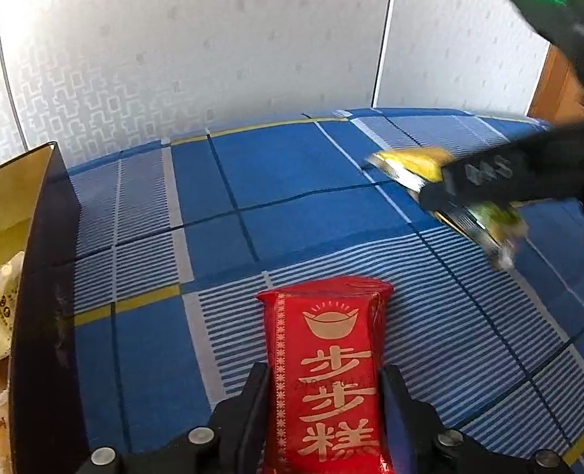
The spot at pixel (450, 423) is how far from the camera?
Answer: Estimated at 0.116 meters.
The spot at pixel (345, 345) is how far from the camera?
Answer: Estimated at 0.107 meters.
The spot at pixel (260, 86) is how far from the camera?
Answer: Estimated at 0.330 meters.
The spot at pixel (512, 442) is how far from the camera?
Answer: Estimated at 0.106 meters.
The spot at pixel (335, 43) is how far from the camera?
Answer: Estimated at 0.321 meters.
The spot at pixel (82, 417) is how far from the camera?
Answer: Estimated at 0.112 meters.
